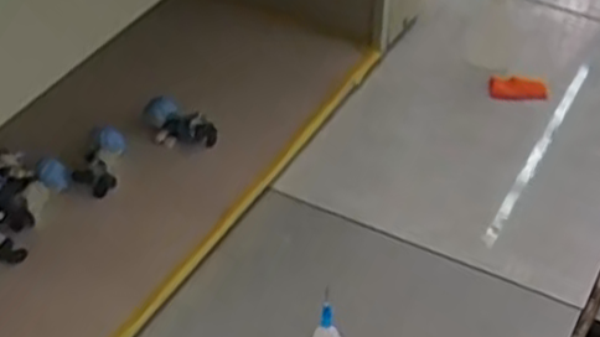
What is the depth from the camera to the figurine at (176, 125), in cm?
69.2
